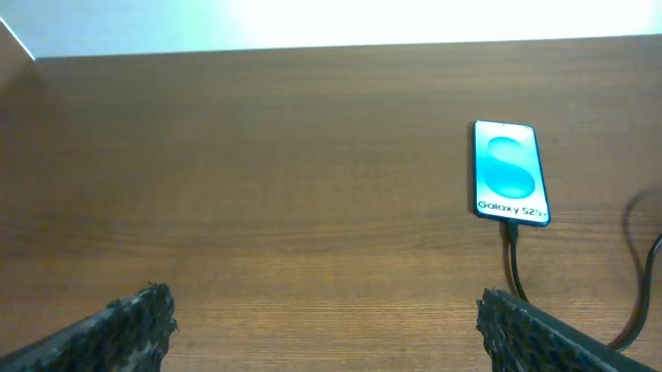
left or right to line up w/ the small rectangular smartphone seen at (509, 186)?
right
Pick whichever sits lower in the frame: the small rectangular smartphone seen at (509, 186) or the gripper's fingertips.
the gripper's fingertips
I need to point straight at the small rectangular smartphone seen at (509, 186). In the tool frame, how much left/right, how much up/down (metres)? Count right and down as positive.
[0.202, 0.095]
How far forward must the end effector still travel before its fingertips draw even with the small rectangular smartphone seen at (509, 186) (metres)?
0.271
